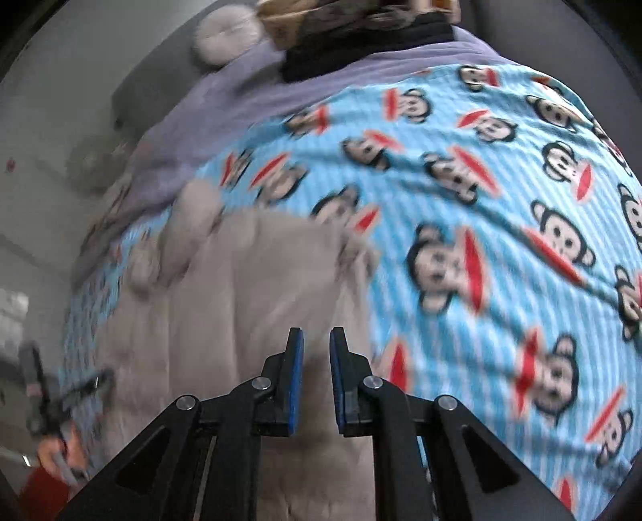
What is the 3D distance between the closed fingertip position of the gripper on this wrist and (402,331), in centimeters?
7.8

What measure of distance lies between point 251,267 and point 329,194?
0.387ft

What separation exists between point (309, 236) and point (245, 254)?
6.3 centimetres

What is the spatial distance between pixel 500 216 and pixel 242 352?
0.248m

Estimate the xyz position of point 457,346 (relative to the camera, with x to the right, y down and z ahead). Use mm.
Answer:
(103, 54, 151)

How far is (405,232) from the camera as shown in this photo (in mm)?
206

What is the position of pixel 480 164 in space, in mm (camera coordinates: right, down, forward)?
(173, -113, 196)

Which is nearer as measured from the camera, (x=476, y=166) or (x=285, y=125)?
(x=476, y=166)

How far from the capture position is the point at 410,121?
0.254 metres

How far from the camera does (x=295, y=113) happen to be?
319mm

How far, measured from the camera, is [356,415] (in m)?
0.067

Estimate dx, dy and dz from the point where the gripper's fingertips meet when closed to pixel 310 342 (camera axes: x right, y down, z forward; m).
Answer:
(-0.004, 0.009, 0.026)

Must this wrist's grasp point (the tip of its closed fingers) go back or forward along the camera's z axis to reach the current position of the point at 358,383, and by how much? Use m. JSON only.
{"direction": "back", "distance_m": 0.049}

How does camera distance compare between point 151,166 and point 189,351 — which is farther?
point 151,166

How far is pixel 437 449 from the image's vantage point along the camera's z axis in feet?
0.166

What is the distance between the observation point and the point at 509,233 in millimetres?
163

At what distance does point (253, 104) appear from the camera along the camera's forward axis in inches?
16.90

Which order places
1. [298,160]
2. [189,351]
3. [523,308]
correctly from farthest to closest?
[298,160] → [189,351] → [523,308]

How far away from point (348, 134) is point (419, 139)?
92 millimetres

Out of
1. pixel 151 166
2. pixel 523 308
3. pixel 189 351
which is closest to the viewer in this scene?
pixel 523 308

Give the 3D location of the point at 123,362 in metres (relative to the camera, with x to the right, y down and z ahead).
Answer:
(-0.272, 0.128, 0.253)

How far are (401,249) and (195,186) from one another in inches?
9.55

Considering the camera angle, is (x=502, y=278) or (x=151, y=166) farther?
(x=151, y=166)

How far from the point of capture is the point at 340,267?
177 mm

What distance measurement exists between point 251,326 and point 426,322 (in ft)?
0.435

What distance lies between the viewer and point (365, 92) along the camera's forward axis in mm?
290

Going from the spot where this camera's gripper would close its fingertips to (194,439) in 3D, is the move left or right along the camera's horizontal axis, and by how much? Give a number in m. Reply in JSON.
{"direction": "left", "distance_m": 0.037}
